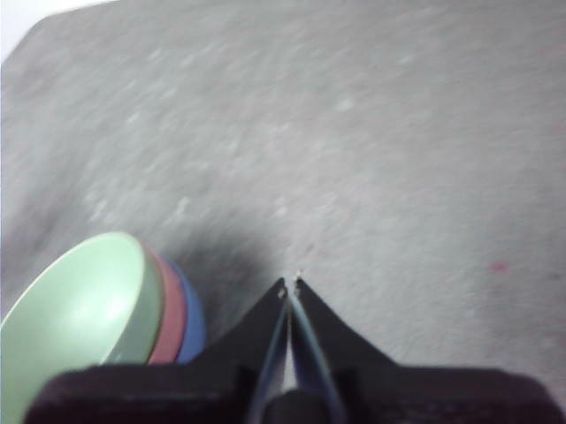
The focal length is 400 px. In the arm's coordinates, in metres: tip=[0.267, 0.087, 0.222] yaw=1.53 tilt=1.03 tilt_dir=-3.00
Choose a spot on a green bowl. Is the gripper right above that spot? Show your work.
Green bowl: at (91, 309)
Spot straight below the gripper: (369, 405)
Error right in the image ≈ -0.215 m
Error up in the image ≈ 0.072 m
Image right, in the arm's axes = (cos(yaw), sin(yaw)) = (cos(1.53), sin(1.53)) = (0.041, 0.999)
Image up, in the arm's axes = (-sin(yaw), cos(yaw)) = (-0.999, 0.041)
Move = error right * image right + error up * image up = -0.215 * (0.041, 0.999) + 0.072 * (-0.999, 0.041) = (-0.081, -0.212) m
Goal = tip + move = (0.267, 0.087) + (-0.081, -0.212) = (0.186, -0.125) m
Distance to move = sqrt((-0.081)^2 + (-0.212)^2) = 0.227 m
Lined up (within 0.02 m)? 0.227 >= 0.02, so no
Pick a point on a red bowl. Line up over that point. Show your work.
Red bowl: at (173, 318)
Spot straight below the gripper: (369, 405)
Error right in the image ≈ -0.113 m
Error up in the image ≈ 0.041 m
Image right, in the arm's axes = (cos(yaw), sin(yaw)) = (cos(1.53), sin(1.53)) = (0.041, 0.999)
Image up, in the arm's axes = (-sin(yaw), cos(yaw)) = (-0.999, 0.041)
Move = error right * image right + error up * image up = -0.113 * (0.041, 0.999) + 0.041 * (-0.999, 0.041) = (-0.046, -0.111) m
Goal = tip + move = (0.267, 0.087) + (-0.046, -0.111) = (0.221, -0.024) m
Distance to move = sqrt((-0.046)^2 + (-0.111)^2) = 0.120 m
Already lined up (within 0.02 m)? 0.120 >= 0.02, so no
